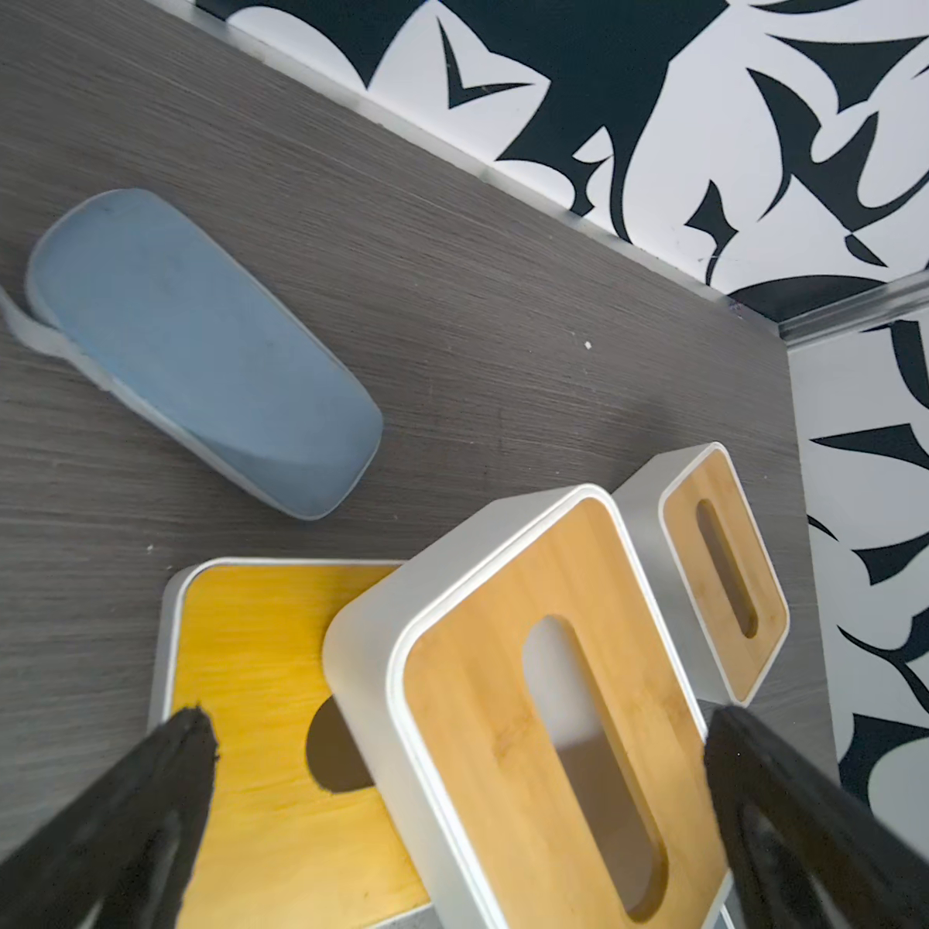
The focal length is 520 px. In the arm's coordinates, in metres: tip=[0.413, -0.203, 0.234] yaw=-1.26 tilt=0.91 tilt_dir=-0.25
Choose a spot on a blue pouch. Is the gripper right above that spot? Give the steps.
Blue pouch: pixel (199, 344)
Going straight down, the gripper lands at: (266, 670)
Gap right in the image ≈ -0.031 m
Gap up in the image ≈ 0.134 m
Image right, in the arm's axes = (cos(yaw), sin(yaw)) = (cos(-1.26), sin(-1.26)) = (0.306, -0.952)
Image up, in the arm's axes = (-sin(yaw), cos(yaw)) = (0.952, 0.306)
Move = gap right × image right + gap up × image up = -0.031 × (0.306, -0.952) + 0.134 × (0.952, 0.306) = (0.118, 0.071) m
Goal = tip + move = (0.413, -0.203) + (0.118, 0.071) = (0.531, -0.132) m
Distance to move = √(0.118² + 0.071²) = 0.138 m
Lined up (within 0.02 m)? 0.138 ≥ 0.02, so no
